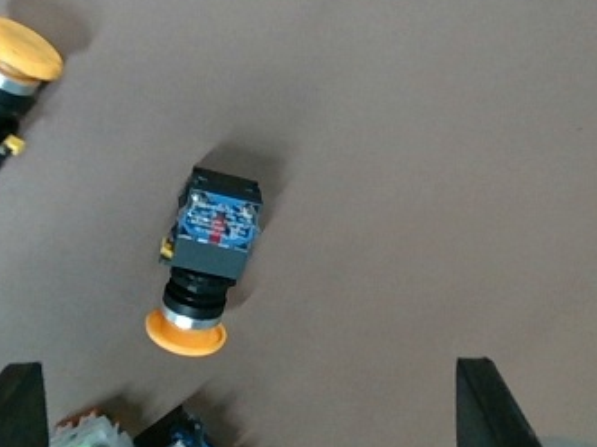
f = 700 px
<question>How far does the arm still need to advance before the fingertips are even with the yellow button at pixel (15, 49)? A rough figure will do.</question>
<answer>Around 0.12 meters forward.</answer>
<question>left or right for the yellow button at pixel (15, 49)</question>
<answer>The answer is left.</answer>
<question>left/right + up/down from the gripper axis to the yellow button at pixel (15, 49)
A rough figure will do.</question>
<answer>Move 0.10 meters left and 0.07 meters up.</answer>
